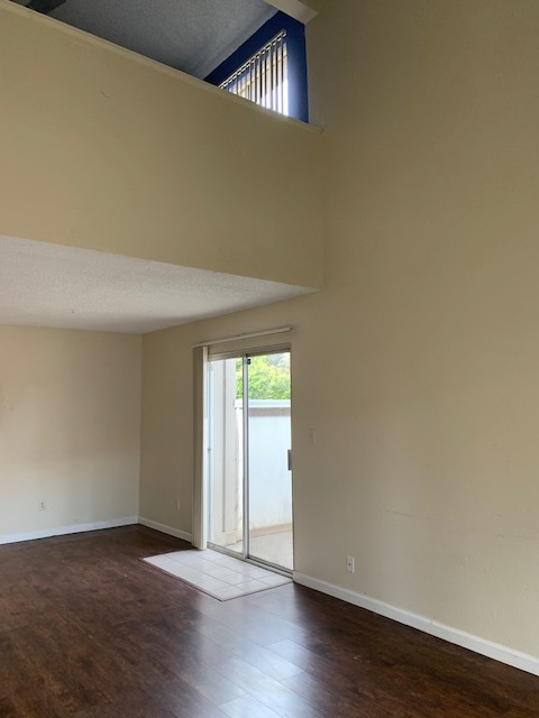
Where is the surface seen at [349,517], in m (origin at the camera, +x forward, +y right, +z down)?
(3.96, 0.61, 1.22)

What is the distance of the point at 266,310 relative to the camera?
488cm

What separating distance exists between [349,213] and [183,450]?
10.9ft

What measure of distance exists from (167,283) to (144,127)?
1.12 metres

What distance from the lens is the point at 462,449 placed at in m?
3.24

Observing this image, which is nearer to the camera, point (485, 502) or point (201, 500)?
point (485, 502)

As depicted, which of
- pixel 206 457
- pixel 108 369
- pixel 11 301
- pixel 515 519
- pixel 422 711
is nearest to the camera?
pixel 422 711

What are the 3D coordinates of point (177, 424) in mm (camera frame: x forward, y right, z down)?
(6129, -1082, 777)

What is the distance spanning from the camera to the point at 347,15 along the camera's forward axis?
4.29m

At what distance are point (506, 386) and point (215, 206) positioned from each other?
90.0 inches

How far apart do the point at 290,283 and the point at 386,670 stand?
8.79 feet

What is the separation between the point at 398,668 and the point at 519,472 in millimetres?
1298

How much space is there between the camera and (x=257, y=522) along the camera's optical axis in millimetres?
5012

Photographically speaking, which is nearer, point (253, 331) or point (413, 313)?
point (413, 313)

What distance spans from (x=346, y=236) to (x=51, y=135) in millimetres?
2219

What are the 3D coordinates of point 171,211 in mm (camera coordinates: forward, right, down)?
(3521, -667, -1003)

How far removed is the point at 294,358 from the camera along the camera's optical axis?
4543 millimetres

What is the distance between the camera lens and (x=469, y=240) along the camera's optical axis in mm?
3275

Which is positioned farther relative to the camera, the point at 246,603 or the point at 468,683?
the point at 246,603

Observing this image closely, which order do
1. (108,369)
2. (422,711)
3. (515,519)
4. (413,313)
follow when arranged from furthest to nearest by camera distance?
(108,369), (413,313), (515,519), (422,711)

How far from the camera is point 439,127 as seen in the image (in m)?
3.50

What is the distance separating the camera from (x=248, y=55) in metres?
5.72

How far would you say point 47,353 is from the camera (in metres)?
6.23
